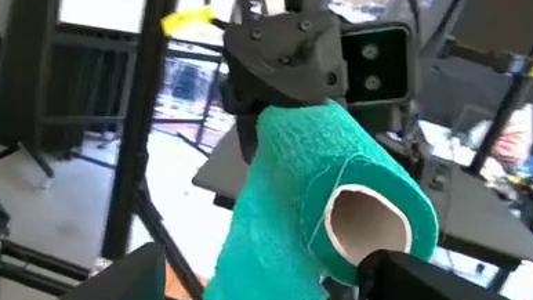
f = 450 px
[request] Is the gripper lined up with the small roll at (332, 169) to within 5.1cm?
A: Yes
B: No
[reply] A
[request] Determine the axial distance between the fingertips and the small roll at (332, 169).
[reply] 1.3cm
